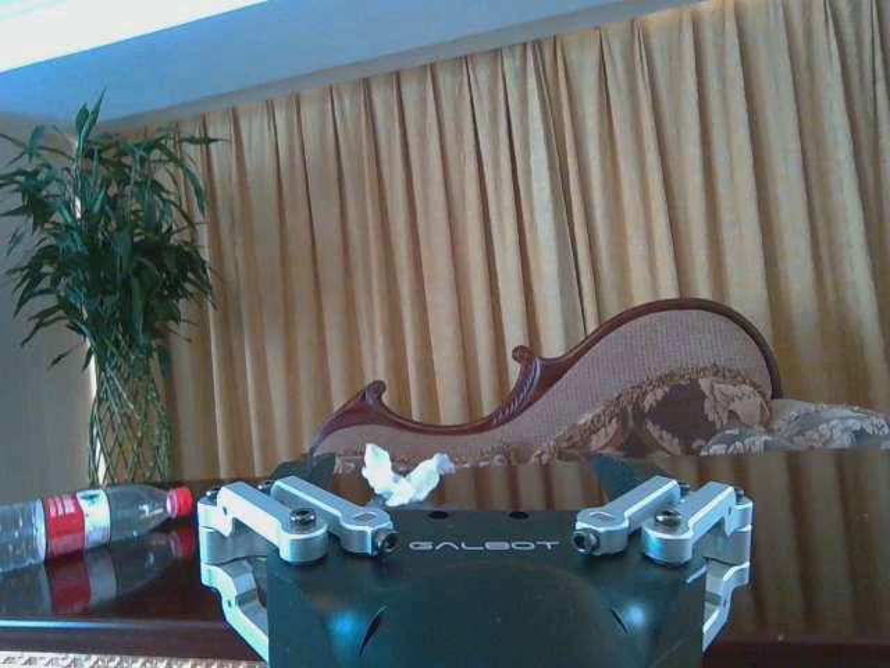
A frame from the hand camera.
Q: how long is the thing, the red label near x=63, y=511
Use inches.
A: 2.3
